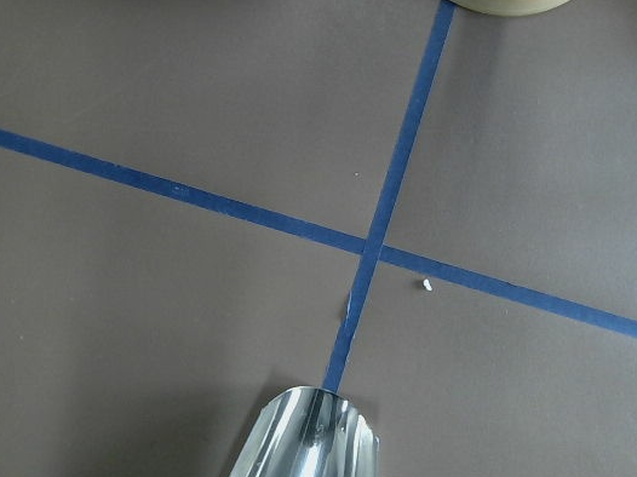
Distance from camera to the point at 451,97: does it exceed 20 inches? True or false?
False
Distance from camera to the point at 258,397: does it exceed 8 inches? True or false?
True
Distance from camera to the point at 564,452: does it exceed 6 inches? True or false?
True
